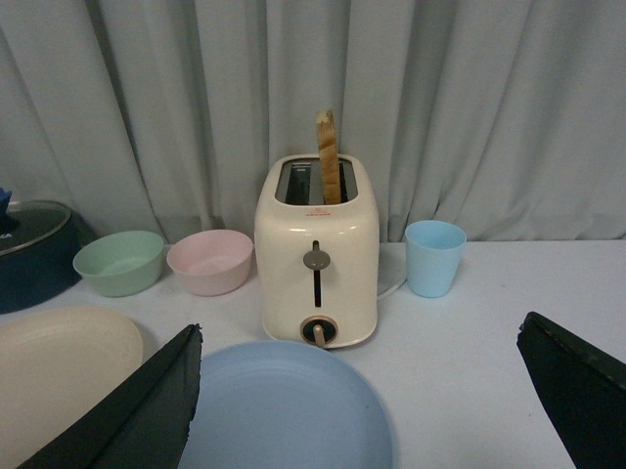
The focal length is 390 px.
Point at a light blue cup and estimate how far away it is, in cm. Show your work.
Position in the image: (435, 271)
Opposite edges: (435, 221), (435, 297)
Apparent span = 297 - 221 = 76 px
Real span ≈ 10.1 cm
Distance from the camera = focal length * real span / apparent span = 390 * 10.1 / 76 = 51.8 cm
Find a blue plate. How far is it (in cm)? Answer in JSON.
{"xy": [281, 405], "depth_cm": 37.0}
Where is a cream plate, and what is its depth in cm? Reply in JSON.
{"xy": [66, 357], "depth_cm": 43.4}
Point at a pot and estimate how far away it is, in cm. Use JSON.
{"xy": [40, 244], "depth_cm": 49.3}
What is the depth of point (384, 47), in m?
0.44
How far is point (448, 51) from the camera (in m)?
0.45
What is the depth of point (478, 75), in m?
0.46
